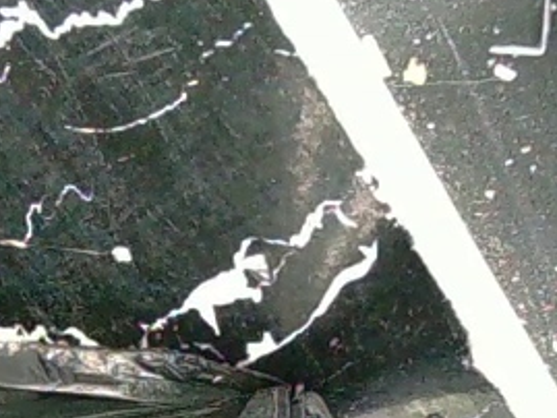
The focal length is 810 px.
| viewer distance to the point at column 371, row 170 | 0.123 meters. |
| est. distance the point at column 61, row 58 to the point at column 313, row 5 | 0.044 meters. |
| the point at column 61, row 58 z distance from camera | 0.137 meters. |
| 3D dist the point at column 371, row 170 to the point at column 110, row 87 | 0.045 meters. |
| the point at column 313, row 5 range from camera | 0.120 meters. |
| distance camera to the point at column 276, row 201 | 0.131 meters. |
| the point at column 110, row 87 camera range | 0.135 meters. |
